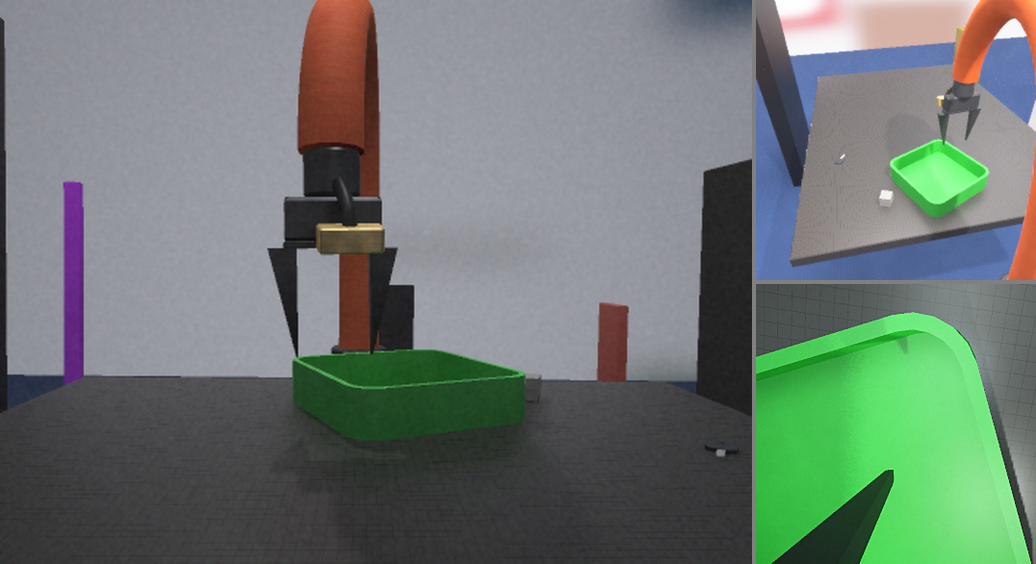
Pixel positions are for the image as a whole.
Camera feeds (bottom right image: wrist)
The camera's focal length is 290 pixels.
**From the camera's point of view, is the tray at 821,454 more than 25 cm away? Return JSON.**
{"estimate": false}

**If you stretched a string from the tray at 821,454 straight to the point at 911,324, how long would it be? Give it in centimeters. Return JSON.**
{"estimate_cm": 11.0}

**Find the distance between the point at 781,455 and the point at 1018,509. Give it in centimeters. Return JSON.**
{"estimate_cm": 15.2}

